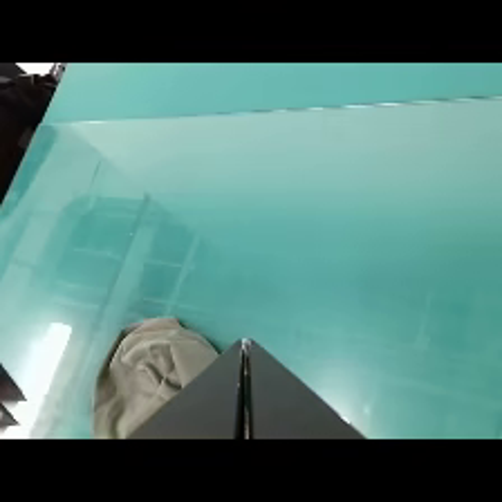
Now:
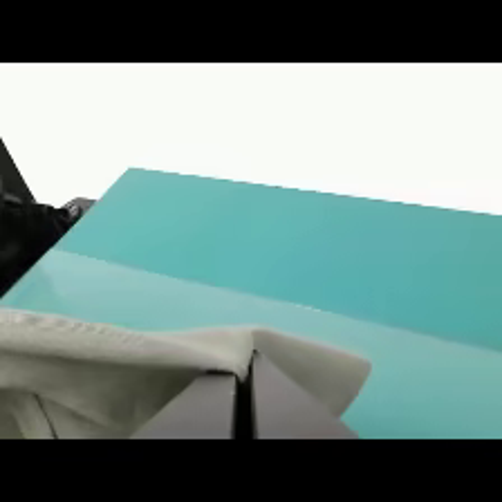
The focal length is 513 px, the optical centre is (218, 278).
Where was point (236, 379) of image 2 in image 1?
on the gripper
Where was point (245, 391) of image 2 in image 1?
on the gripper
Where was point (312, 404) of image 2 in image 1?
on the gripper
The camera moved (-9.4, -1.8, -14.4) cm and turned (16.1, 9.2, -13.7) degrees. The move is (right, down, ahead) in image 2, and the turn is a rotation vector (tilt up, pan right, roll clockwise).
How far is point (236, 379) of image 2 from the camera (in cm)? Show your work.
In image 1: it moves with the camera, so can't triangulate
Depth by eye ≈ 13.8 cm
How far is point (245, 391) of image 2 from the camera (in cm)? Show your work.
In image 1: it moves with the camera, so can't triangulate
Depth by eye ≈ 14.5 cm
